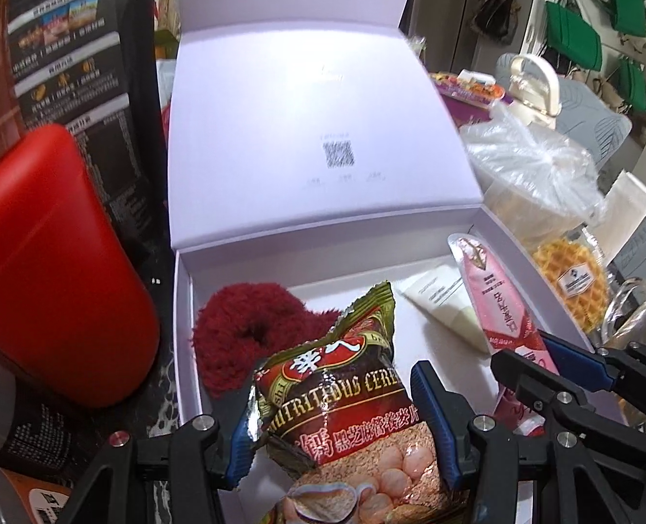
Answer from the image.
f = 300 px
In this picture, how far from the camera is pixel (200, 67)?

190 millimeters from the camera.

Please report the distance between the lens and pixel (370, 354).

Depth: 84 millimeters.

Let me know the depth of pixel (176, 362).

It's roughly 115 millimeters from the lens.

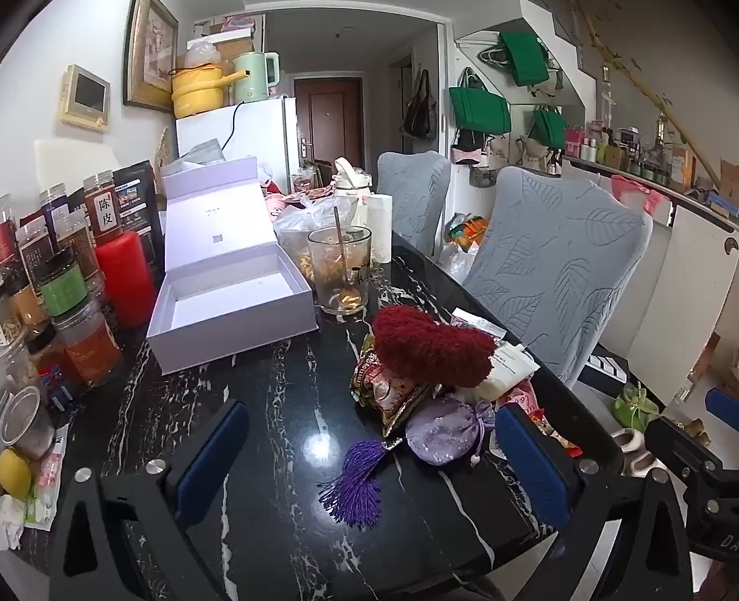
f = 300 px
In this picture, how far from the camera is pixel (607, 289)?

413 millimeters from the camera.

Please report the distance between the lens and pixel (376, 109).

Depth: 3232 millimeters.

Let me know the depth of pixel (209, 492).

It's roughly 66 millimeters from the lens.

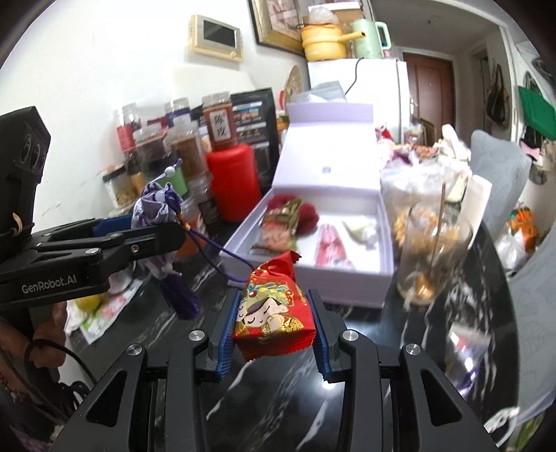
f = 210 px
In this picture, how far from the camera is pixel (417, 317)?

212 millimeters from the camera.

Please report the distance between the lens and pixel (158, 171).

Depth: 286 millimeters.

Let me know the depth of pixel (293, 229).

It's roughly 337 millimeters from the lens.

